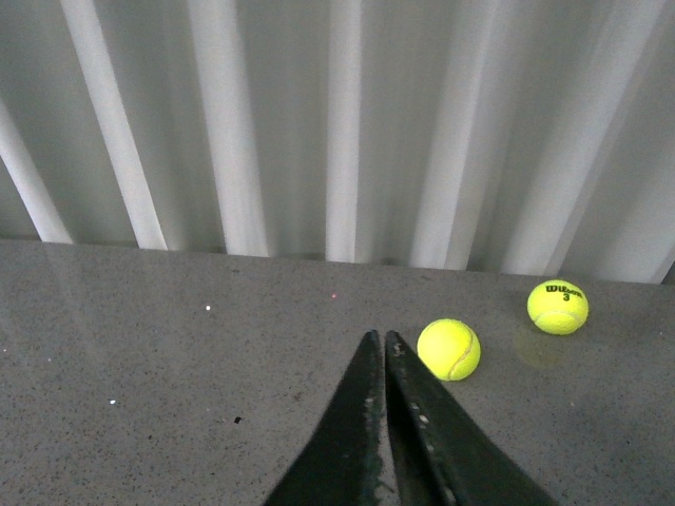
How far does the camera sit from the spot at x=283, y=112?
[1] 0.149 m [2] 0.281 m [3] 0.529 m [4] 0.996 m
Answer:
[3] 0.529 m
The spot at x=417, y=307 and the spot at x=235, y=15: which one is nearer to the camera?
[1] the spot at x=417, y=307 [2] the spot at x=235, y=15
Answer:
[2] the spot at x=235, y=15
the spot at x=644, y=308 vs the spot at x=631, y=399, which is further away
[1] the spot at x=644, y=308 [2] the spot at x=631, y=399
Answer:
[1] the spot at x=644, y=308
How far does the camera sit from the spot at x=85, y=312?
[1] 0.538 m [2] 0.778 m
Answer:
[1] 0.538 m
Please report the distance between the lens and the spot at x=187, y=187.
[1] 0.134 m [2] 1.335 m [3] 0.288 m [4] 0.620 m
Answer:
[4] 0.620 m
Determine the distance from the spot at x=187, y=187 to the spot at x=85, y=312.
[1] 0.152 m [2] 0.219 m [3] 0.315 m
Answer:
[2] 0.219 m
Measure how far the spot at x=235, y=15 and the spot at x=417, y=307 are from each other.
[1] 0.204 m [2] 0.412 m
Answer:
[2] 0.412 m
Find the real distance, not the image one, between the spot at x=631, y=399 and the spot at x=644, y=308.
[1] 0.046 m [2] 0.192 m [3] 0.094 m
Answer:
[2] 0.192 m
